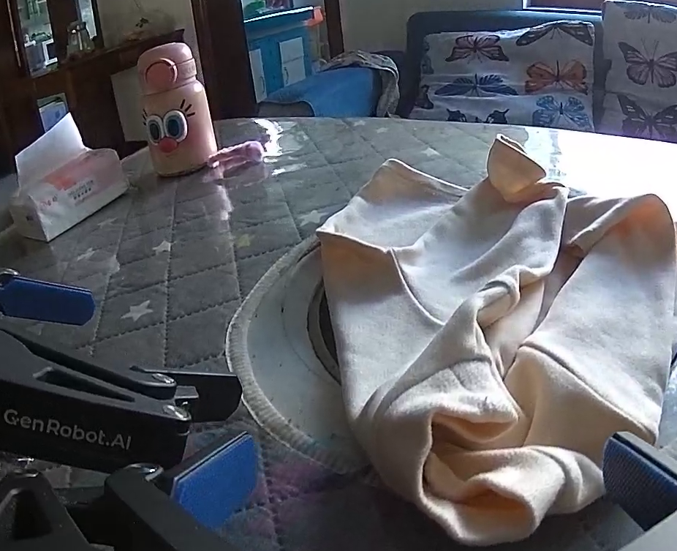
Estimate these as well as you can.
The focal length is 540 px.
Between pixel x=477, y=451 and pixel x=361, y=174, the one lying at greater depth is pixel x=361, y=174.
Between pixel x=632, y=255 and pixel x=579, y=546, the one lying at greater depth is pixel x=632, y=255.
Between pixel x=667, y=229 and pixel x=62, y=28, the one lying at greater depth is pixel x=62, y=28.
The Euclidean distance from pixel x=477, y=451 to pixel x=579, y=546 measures 6 centimetres.
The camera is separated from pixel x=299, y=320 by 33 centimetres.
